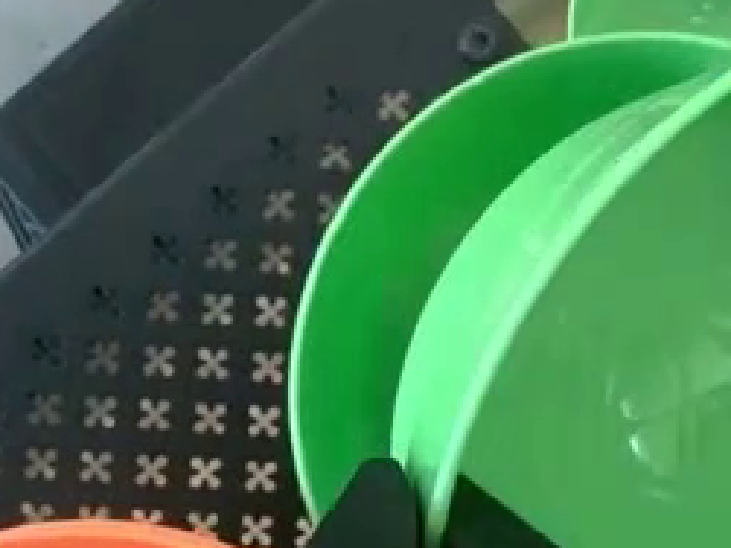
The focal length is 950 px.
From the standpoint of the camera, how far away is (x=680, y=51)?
0.160m

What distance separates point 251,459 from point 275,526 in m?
0.015

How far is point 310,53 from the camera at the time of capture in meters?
0.201

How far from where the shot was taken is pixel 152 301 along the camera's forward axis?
0.195 m

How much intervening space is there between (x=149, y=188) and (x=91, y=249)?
0.68 inches

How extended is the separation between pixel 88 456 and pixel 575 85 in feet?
0.390

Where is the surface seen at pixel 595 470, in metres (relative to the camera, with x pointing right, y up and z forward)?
(0.036, -0.031, 0.146)

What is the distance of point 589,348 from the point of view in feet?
0.460

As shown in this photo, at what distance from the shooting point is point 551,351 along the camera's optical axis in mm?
137

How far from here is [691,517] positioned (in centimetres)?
15.4

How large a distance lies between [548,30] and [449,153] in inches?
8.56

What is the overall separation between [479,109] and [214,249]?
0.066 meters

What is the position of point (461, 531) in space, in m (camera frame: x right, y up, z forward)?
(0.009, -0.024, 0.087)

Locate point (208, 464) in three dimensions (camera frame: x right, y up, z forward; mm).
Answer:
(-33, -40, 193)

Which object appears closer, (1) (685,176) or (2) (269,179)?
(1) (685,176)

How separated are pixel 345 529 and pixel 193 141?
0.417ft

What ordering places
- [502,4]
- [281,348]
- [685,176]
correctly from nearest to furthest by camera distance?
[685,176], [281,348], [502,4]

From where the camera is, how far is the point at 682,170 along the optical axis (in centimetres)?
13.7

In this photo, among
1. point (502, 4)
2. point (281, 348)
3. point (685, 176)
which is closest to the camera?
point (685, 176)

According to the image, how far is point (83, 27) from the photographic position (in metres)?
1.179

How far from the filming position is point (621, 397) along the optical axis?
0.478 ft

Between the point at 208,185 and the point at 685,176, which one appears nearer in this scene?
the point at 685,176
